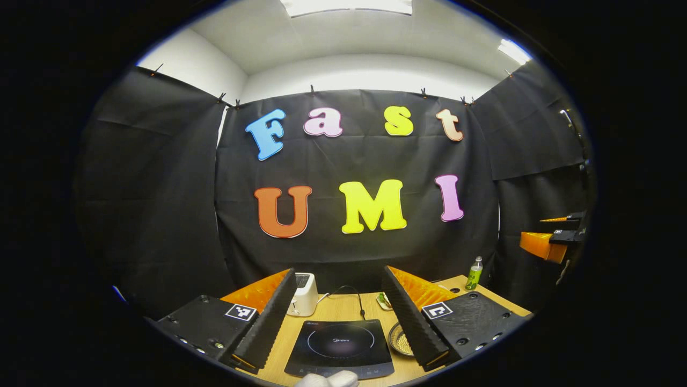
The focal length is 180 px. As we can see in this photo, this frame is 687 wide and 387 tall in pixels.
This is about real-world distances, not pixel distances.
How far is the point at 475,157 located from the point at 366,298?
44.70 inches

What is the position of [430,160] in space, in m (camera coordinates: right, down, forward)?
(0.493, -0.220, 0.849)

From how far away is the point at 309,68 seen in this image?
3.395ft

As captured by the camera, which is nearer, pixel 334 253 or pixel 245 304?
pixel 245 304

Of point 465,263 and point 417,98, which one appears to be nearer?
point 465,263

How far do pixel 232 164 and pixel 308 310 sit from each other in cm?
89.1

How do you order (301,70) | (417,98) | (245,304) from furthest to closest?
1. (301,70)
2. (417,98)
3. (245,304)

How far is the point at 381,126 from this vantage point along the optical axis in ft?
2.847

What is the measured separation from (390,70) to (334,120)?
2.547ft

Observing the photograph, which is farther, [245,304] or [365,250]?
[365,250]

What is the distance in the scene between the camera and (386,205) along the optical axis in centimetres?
84.2

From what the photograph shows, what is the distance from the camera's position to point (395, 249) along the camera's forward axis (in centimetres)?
81.6

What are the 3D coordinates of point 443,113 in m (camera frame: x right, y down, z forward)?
(0.673, -0.616, 0.864)

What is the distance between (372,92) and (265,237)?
1.136 metres

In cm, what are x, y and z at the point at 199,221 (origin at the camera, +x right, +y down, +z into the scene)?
(-70.8, 14.6, 62.3)

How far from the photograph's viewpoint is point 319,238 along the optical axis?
2.677ft

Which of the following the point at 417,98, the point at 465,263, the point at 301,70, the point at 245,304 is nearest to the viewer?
the point at 245,304

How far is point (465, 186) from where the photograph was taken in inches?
32.89

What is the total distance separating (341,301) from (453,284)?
588mm

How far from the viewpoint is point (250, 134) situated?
83.4 cm

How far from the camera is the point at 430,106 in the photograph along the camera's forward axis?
2.879 ft

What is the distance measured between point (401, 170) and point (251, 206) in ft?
2.686

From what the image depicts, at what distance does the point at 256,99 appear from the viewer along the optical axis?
0.875 meters
